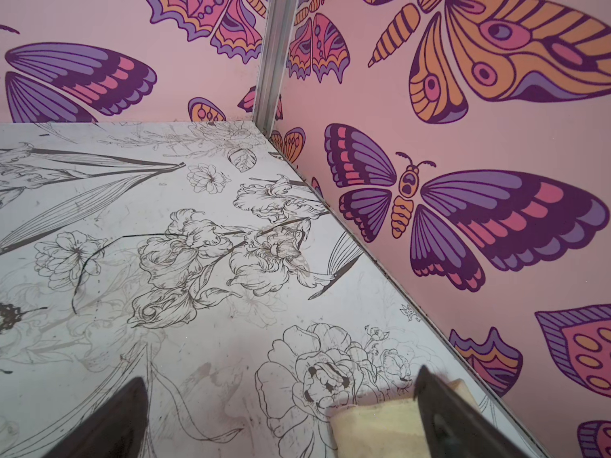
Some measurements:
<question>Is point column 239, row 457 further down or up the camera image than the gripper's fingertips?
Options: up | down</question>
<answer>down</answer>
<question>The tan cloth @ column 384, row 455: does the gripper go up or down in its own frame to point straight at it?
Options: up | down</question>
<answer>down</answer>
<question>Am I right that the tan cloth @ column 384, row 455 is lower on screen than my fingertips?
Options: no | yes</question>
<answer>yes</answer>
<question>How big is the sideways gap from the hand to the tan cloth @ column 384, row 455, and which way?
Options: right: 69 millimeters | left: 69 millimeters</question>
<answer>right: 69 millimeters</answer>
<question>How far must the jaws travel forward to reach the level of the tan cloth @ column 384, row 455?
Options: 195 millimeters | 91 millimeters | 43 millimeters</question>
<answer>43 millimeters</answer>
